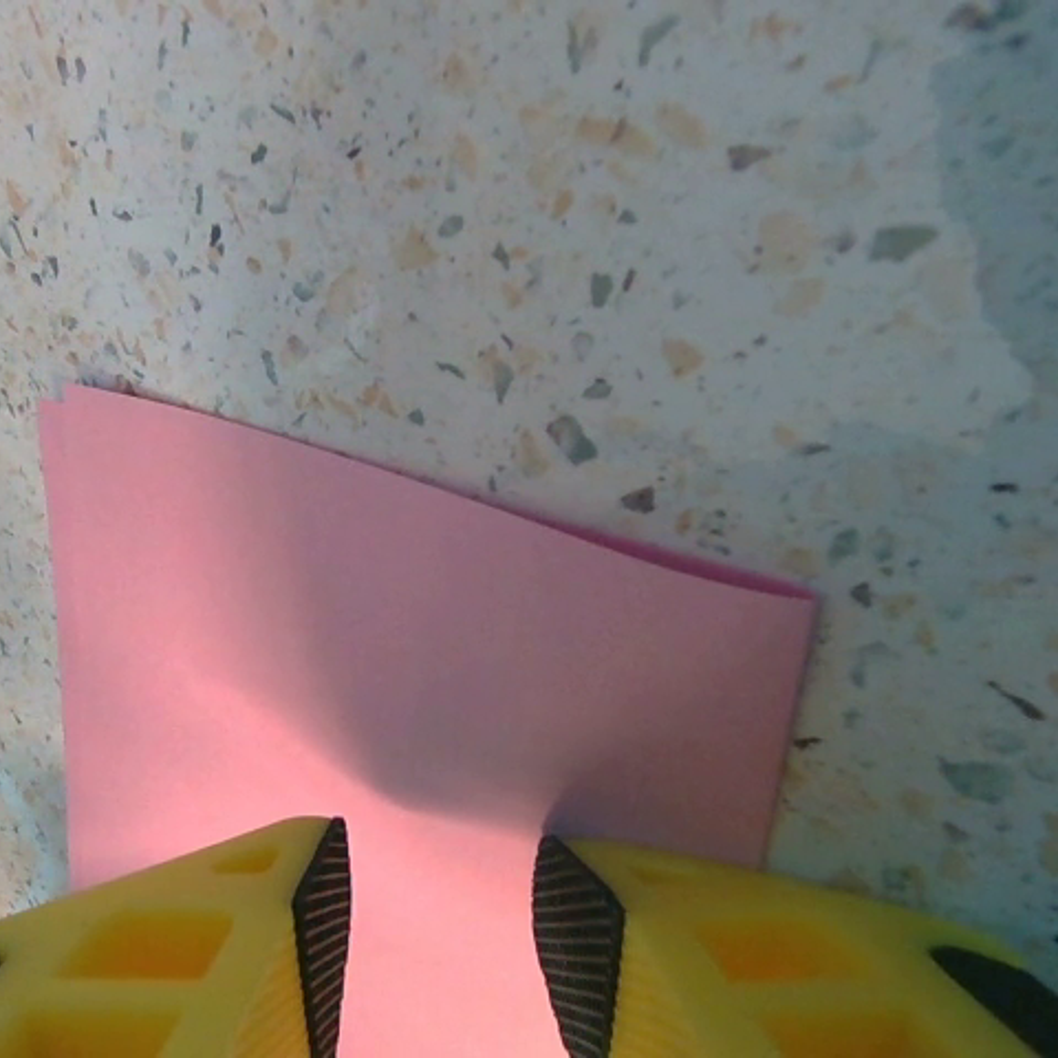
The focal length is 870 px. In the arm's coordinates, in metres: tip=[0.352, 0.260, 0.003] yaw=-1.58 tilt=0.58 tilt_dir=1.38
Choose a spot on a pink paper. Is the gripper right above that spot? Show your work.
Pink paper: at (305, 633)
Going straight down, the gripper lands at: (478, 839)
Gap right in the picture ≈ -0.023 m
Gap up in the picture ≈ 0.019 m
Picture right, in the arm's axes = (cos(yaw), sin(yaw)) = (cos(-1.58), sin(-1.58)) = (-0.009, -1.000)
Picture up, in the arm's axes = (-sin(yaw), cos(yaw)) = (1.000, -0.009)
Move = gap right · picture right + gap up · picture up = -0.023 · (-0.009, -1.000) + 0.019 · (1.000, -0.009) = (0.019, 0.023) m
New position = tip + move = (0.352, 0.260) + (0.019, 0.023) = (0.371, 0.283) m
Length of the move = √(0.019² + 0.023²) = 0.030 m
Lined up (within 0.02 m)? 0.030 ≥ 0.02, so no
